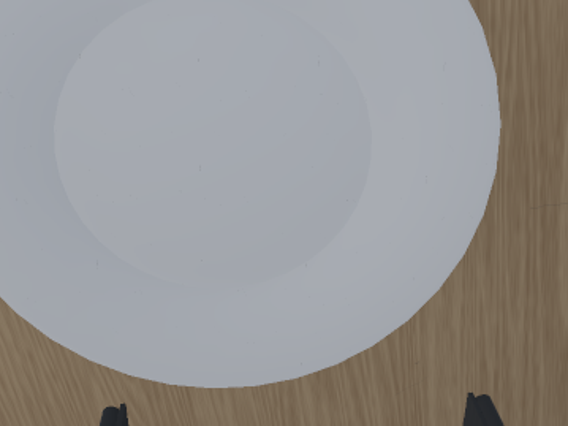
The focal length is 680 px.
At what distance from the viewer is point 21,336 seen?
1.226 feet

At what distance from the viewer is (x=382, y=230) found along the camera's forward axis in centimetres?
34.2

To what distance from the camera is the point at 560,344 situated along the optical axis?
39.0 cm

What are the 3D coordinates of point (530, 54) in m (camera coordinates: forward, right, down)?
(0.315, 0.112, -0.072)

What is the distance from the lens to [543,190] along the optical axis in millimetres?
346

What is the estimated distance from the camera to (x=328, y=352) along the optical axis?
0.366 meters

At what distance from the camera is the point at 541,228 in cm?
35.6

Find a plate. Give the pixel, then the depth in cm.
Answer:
(211, 135), 32.1 cm

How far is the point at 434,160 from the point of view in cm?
32.3

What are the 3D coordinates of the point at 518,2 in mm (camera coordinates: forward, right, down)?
(304, 103, -93)

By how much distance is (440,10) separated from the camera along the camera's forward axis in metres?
0.288
